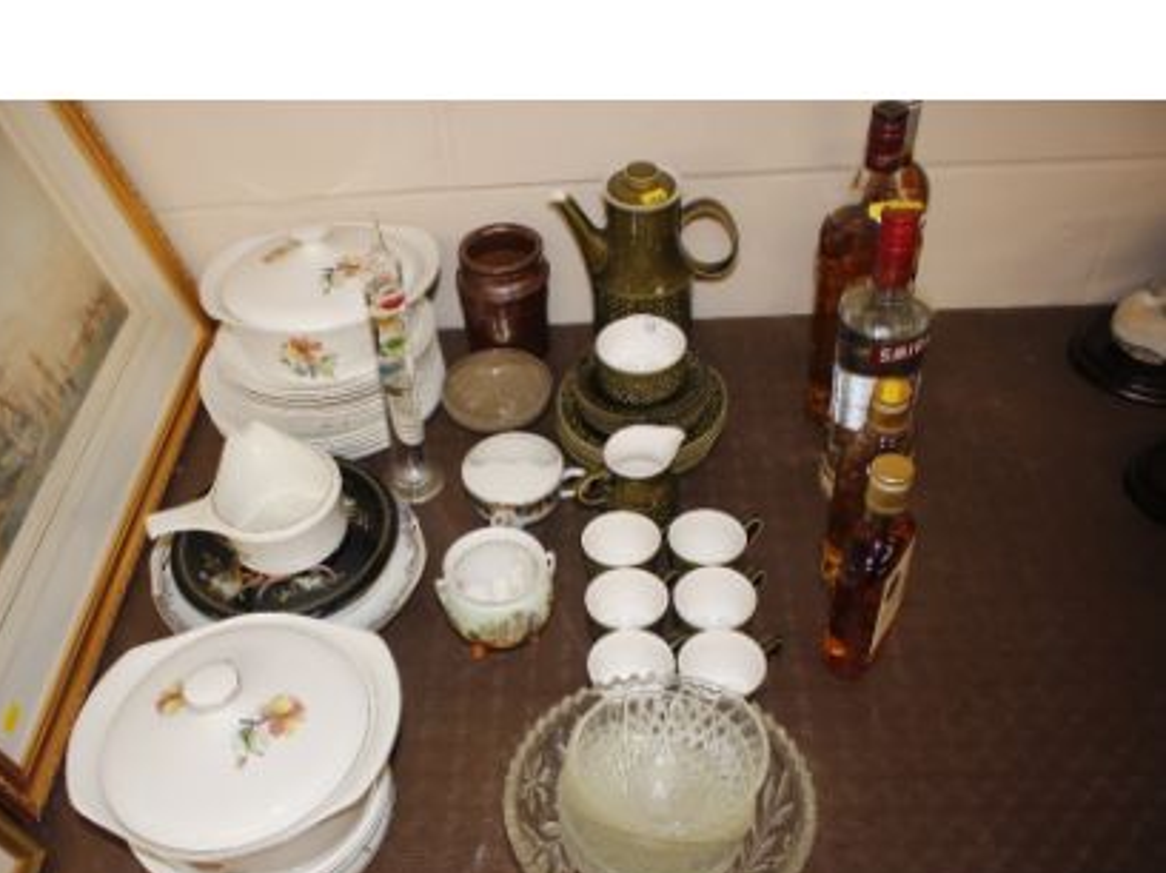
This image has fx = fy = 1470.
Before I do anything, I need to know how wide the gravy boat seen at (x=266, y=503) is.
A: 0.33 metres
B: 0.23 metres
C: 0.16 metres
=> C
Longest visible extent of the amber liquor bottle seen at (x=853, y=241)?
A: 0.07 metres
B: 0.14 metres
C: 0.28 metres
=> C
If you measured the black and gold patterned dish seen at (x=300, y=589) with a tape, what would you get along its longest side?
A: 0.19 metres
B: 0.34 metres
C: 0.62 metres
D: 1.13 metres
=> A
The white lidded tureen seen at (x=243, y=760) or the black and gold patterned dish seen at (x=300, y=589): which one is farther away from the camera?
A: the black and gold patterned dish
B: the white lidded tureen
=> A
